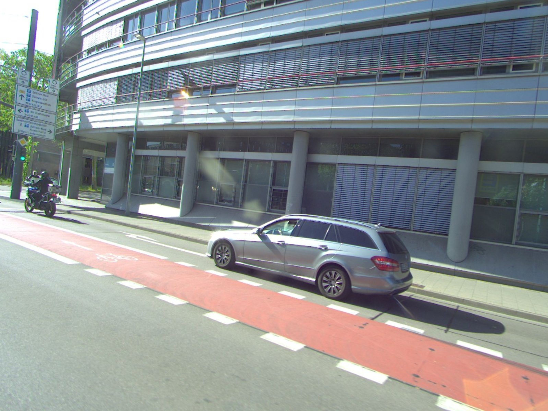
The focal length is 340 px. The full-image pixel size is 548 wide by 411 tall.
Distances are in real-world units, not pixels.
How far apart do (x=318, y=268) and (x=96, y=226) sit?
1002cm

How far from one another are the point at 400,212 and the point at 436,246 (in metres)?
1.64

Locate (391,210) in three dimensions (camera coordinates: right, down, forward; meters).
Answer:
(4.21, 0.16, 11.84)

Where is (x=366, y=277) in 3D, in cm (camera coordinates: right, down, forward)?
(168, 125, 600)

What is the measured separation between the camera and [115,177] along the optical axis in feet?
65.4

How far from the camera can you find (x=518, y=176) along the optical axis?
1027 cm

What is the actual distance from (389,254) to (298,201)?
7.37 m

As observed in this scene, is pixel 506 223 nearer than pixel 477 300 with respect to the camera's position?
No

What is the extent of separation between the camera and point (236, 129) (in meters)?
14.4

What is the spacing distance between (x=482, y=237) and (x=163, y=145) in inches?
622

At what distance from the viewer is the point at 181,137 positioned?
18.2 meters

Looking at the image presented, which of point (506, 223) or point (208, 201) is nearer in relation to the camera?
point (506, 223)

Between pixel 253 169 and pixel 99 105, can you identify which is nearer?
pixel 253 169

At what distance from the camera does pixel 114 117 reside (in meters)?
19.4

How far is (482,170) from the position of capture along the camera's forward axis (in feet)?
34.3

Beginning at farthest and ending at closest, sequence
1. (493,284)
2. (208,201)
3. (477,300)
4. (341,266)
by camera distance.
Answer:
(208,201) → (493,284) → (477,300) → (341,266)

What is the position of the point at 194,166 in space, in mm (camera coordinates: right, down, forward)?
(-3799, -1773, 16478)

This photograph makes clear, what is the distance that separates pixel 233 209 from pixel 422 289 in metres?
9.51

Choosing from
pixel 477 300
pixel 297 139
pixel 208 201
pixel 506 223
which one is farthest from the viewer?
pixel 208 201

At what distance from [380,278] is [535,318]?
144 inches

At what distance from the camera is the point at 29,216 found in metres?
13.7

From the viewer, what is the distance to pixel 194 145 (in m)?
16.5

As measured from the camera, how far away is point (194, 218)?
631 inches
